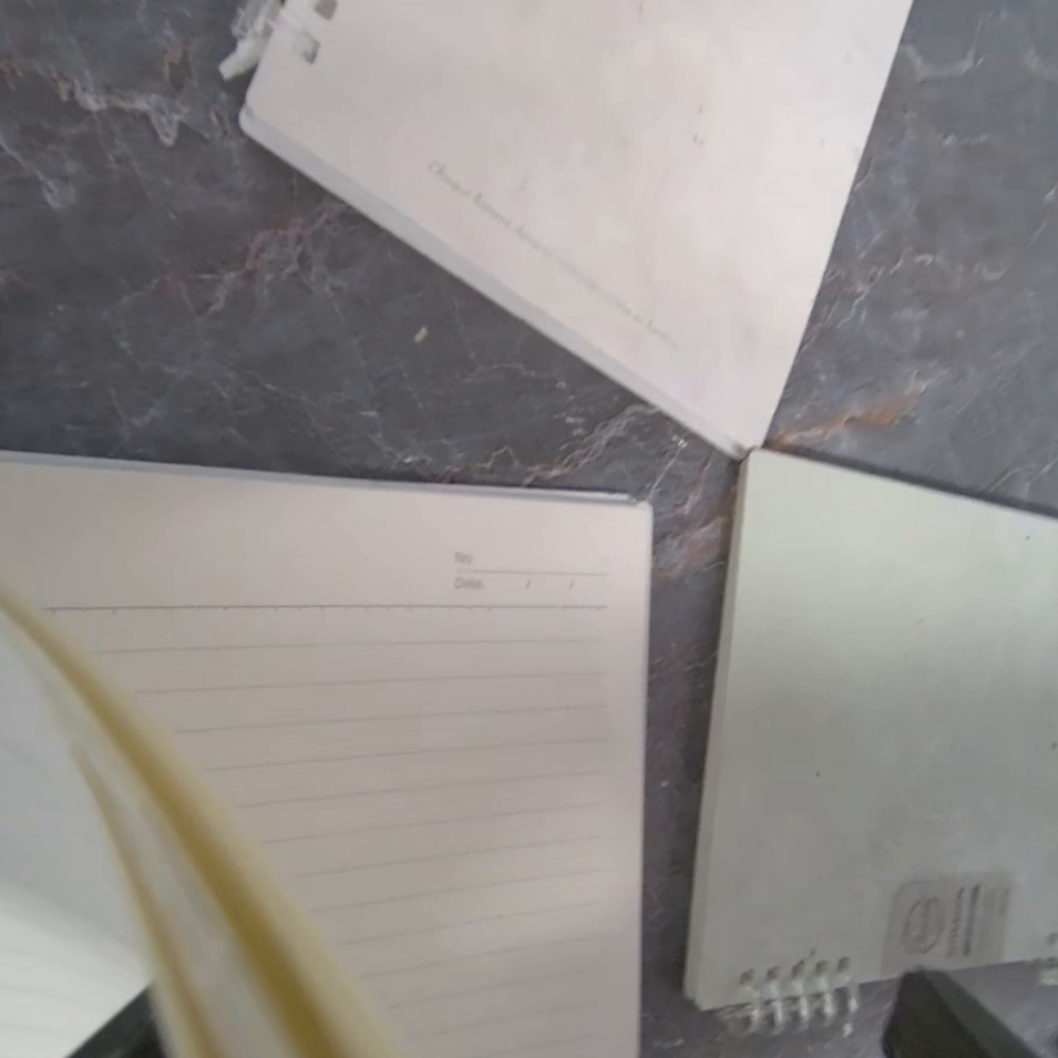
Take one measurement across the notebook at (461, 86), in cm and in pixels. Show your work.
True span ~ 16.4 cm
Edges: (241, 14), (841, 212)
Span in pixels = sqrt((841 - 241)**2 + (212 - 14)**2) = 632 px
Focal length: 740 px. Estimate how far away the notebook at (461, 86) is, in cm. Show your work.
Distance = focal length * true span / span in pixels = 740 * 16.4 / 632 = 19.2 cm
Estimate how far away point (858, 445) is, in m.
0.23
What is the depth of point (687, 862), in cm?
21.5
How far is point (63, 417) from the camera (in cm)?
14.9
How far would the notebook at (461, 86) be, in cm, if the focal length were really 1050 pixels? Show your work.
Distance = focal length * true span / span in pixels = 1050 * 16.4 / 632 = 27.2 cm
